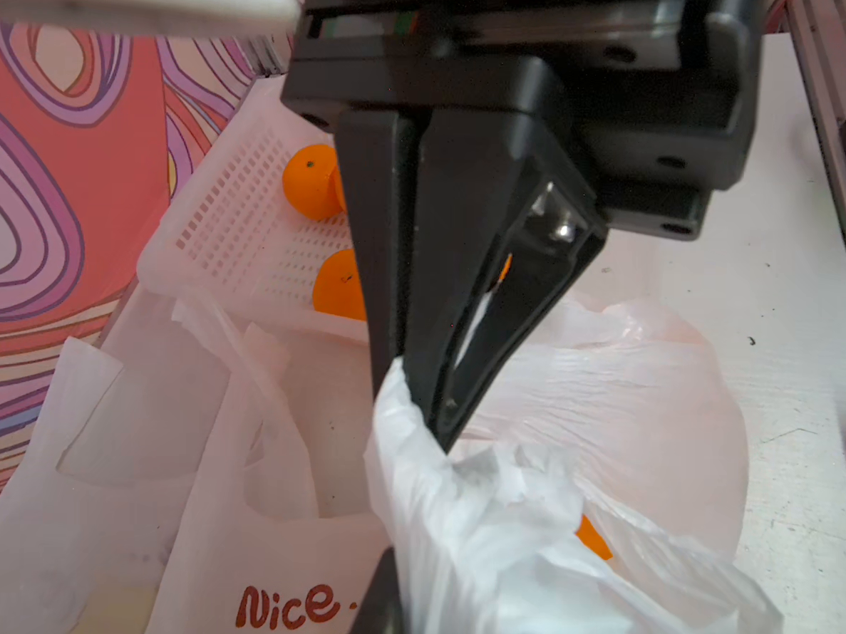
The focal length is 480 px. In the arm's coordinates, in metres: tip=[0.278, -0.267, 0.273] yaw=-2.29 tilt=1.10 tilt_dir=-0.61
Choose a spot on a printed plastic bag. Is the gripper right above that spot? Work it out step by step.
Printed plastic bag: at (513, 600)
Spot straight below the gripper: (433, 576)
Gap right in the image ≈ 0.017 m
Gap up in the image ≈ -0.006 m
Image right, in the arm's axes = (cos(yaw), sin(yaw)) = (cos(-2.29), sin(-2.29)) = (-0.659, -0.752)
Image up, in the arm's axes = (-sin(yaw), cos(yaw)) = (0.752, -0.659)
Move = gap right × image right + gap up × image up = 0.017 × (-0.659, -0.752) + (-0.006) × (0.752, -0.659) = (-0.016, -0.009) m
Goal = tip + move = (0.278, -0.267) + (-0.016, -0.009) = (0.262, -0.276) m
Length of the move = √((-0.016)² + (-0.009)²) = 0.018 m
Lined up (within 0.02 m)? 0.018 < 0.02, so yes
